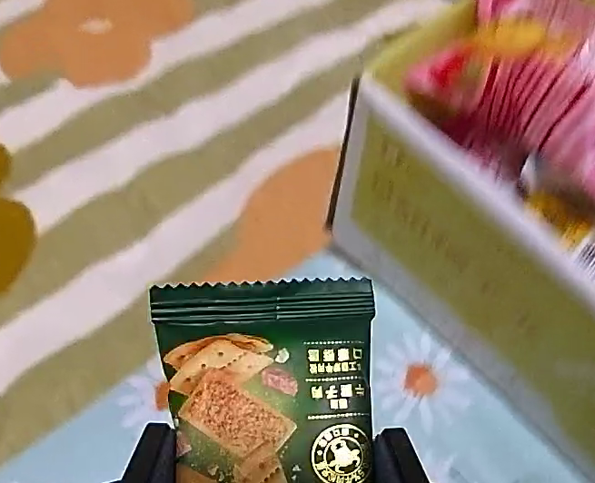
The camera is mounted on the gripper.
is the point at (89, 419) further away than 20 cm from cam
Yes
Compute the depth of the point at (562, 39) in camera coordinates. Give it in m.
Maybe 0.227 m.
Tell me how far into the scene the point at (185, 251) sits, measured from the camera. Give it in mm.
I'd estimate 535 mm.
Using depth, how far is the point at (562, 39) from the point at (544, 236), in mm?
Estimated: 102 mm.
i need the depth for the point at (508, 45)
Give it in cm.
About 23.7 cm from the camera.
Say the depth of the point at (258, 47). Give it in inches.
29.4 in or so.
